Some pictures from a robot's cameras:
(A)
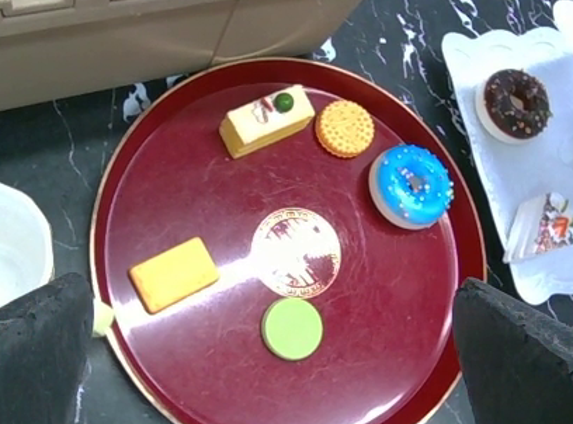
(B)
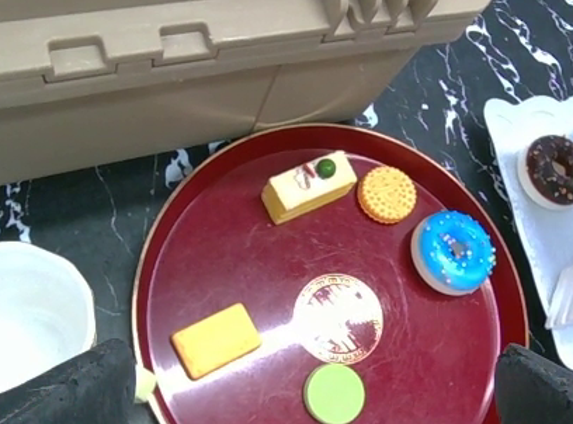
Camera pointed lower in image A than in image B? yes
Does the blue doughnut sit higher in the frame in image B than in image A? no
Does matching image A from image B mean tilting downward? yes
